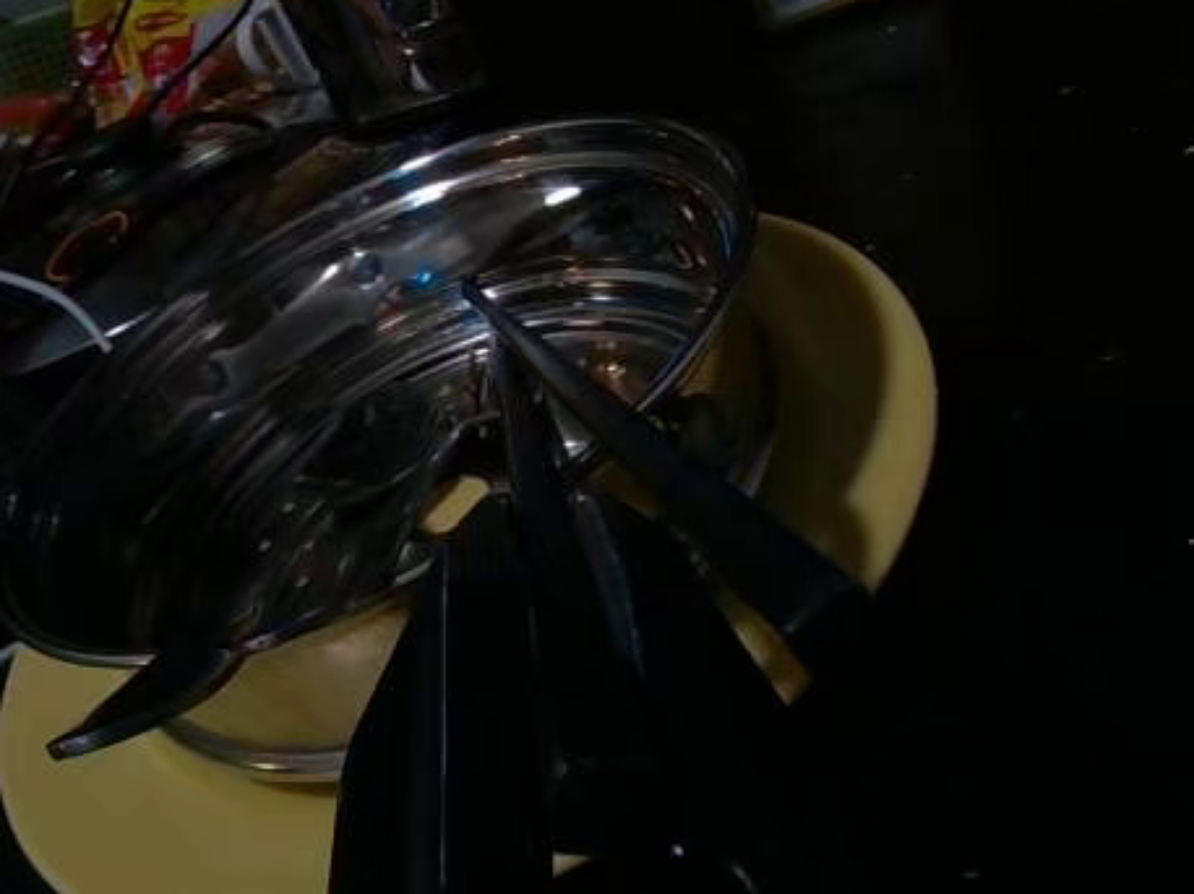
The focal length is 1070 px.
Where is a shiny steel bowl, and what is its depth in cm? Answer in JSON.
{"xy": [212, 488], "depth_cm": 24.1}
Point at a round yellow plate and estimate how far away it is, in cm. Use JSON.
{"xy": [183, 853], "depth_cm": 17.7}
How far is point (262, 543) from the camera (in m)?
0.227
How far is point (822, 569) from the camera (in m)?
0.080
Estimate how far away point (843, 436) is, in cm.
18.9
